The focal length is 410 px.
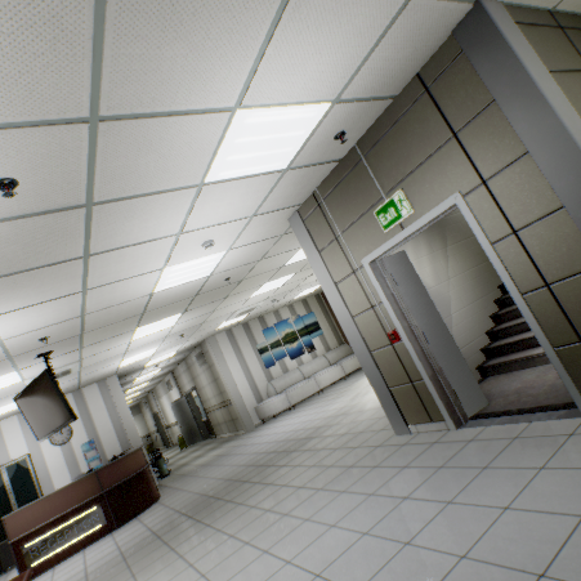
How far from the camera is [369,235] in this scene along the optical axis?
4.80 meters

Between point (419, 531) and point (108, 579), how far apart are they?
14.7 feet

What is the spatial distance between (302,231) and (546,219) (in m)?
3.14

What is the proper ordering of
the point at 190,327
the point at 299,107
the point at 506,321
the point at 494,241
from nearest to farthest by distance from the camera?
the point at 299,107
the point at 494,241
the point at 506,321
the point at 190,327

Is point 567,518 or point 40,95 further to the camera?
point 567,518

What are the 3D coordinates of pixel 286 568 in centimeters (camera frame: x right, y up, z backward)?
(-3, -224, -341)

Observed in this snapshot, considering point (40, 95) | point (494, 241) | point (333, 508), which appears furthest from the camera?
point (333, 508)

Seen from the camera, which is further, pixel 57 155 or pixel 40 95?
pixel 57 155

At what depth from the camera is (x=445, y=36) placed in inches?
132

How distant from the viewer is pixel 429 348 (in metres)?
4.88

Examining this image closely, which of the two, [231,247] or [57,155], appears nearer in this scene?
[57,155]

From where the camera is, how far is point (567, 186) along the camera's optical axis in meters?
3.03

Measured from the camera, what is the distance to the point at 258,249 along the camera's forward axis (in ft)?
22.0

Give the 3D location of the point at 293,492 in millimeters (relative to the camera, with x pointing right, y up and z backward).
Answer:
(28, -2504, -5215)

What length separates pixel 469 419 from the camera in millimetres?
4752

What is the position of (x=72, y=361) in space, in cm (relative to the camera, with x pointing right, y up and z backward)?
(-429, -138, -811)

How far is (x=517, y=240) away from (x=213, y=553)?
436cm

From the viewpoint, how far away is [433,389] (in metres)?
4.72

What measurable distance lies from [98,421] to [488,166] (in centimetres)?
1171

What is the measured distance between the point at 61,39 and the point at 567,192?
3362 mm

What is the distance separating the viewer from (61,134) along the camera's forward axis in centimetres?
246

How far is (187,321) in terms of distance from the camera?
9.60m

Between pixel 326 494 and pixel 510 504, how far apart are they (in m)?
2.26
